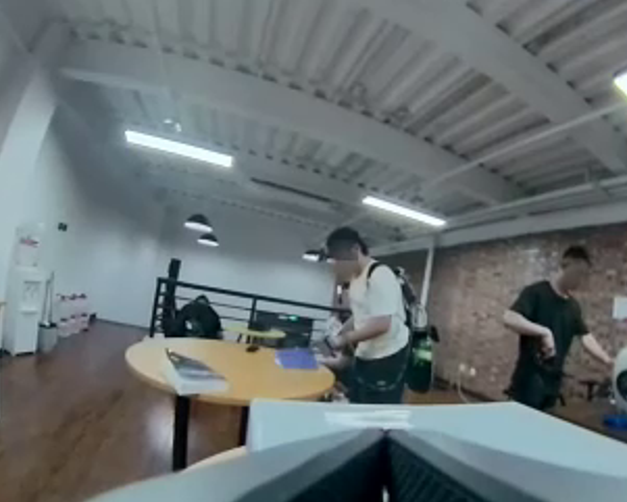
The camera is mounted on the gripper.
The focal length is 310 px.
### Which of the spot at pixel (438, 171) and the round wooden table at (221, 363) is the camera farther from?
The spot at pixel (438, 171)

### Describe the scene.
Two people stand in a large indoor room with white beams overhead and long ceiling lights. One wears a white shirt, a cap and a backpack, and the other wears dark clothes. There is a round table with a few items on it, a black railing behind it and a water dispenser on the left.

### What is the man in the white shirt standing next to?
A round table

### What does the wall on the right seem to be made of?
Brick

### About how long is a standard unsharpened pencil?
About 19 cm

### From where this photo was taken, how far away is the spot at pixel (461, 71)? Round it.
Roughly 2.1 m

